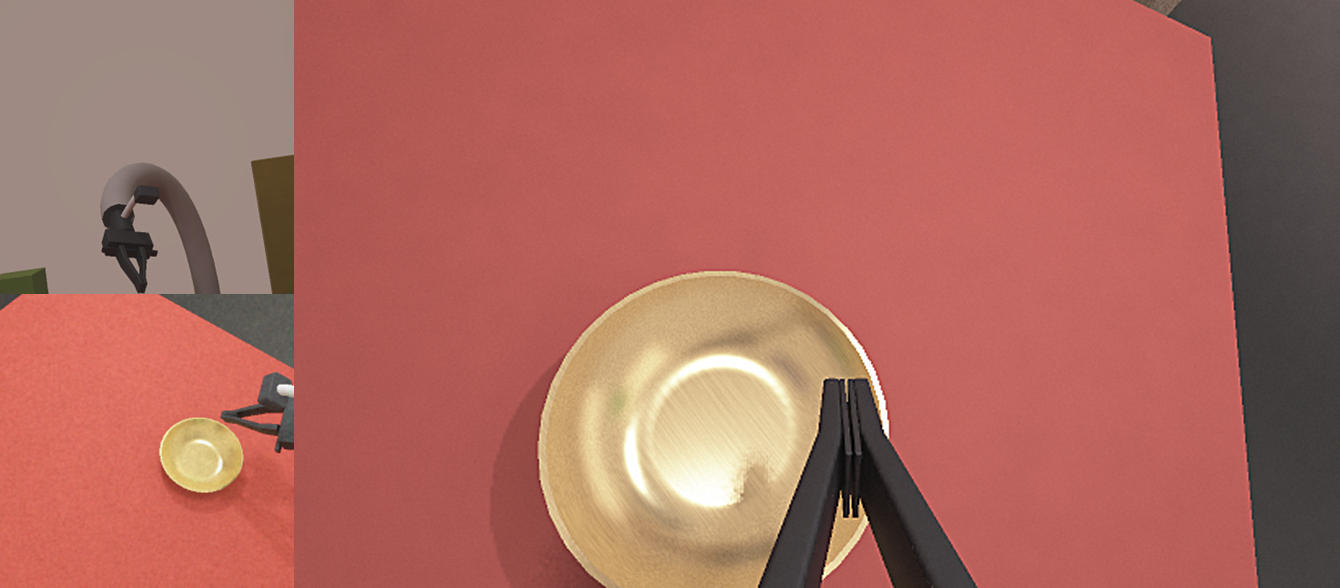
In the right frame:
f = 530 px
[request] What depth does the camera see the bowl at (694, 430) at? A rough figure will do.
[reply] 28 centimetres.
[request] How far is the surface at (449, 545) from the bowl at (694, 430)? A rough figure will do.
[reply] 11 centimetres.
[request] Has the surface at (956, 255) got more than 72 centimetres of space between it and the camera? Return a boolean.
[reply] False
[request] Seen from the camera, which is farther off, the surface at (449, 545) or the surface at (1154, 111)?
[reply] The surface at (1154, 111).
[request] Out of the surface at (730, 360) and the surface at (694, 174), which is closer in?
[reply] The surface at (730, 360).
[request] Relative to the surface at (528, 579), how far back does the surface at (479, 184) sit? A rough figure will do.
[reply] 8 centimetres.
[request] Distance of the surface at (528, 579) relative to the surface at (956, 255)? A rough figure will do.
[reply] 31 centimetres.
